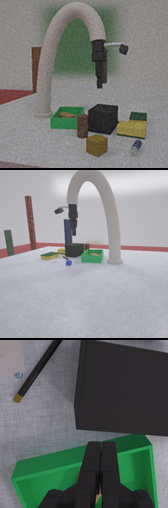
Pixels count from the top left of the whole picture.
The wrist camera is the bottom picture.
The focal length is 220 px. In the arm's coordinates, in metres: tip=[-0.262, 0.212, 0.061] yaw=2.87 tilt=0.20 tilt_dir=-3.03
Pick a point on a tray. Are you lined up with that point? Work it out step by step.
Tray: pixel (129, 464)
Going straight down, the gripper lands at: (92, 420)
Offset right in the image ≈ 0.063 m
Offset up in the image ≈ -0.112 m
Image right, in the arm's axes = (cos(yaw), sin(yaw)) = (cos(2.87), sin(2.87)) = (-0.963, 0.268)
Image up, in the arm's axes = (-sin(yaw), cos(yaw)) = (-0.268, -0.963)
Move = offset right × image right + offset up × image up = 0.063 × (-0.963, 0.268) + (-0.112) × (-0.268, -0.963) = (-0.031, 0.125) m
Target = tip + move = (-0.262, 0.212) + (-0.031, 0.125) = (-0.293, 0.337) m
Distance to move = √((-0.031)² + 0.125²) = 0.129 m
Lined up (within 0.02 m)? 0.129 ≥ 0.02, so no
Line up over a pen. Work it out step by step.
Pen: pixel (37, 370)
Going straight down, the gripper lands at: (92, 420)
Offset right in the image ≈ -0.057 m
Offset up in the image ≈ 0.039 m
Image right, in the arm's axes = (cos(yaw), sin(yaw)) = (cos(2.87), sin(2.87)) = (-0.963, 0.268)
Image up, in the arm's axes = (-sin(yaw), cos(yaw)) = (-0.268, -0.963)
Move = offset right × image right + offset up × image up = -0.057 × (-0.963, 0.268) + 0.039 × (-0.268, -0.963) = (0.044, -0.053) m
Target = tip + move = (-0.262, 0.212) + (0.044, -0.053) = (-0.218, 0.159) m
Distance to move = √(0.044² + (-0.053)²) = 0.069 m
Already lined up (within 0.02 m)? 0.069 ≥ 0.02, so no
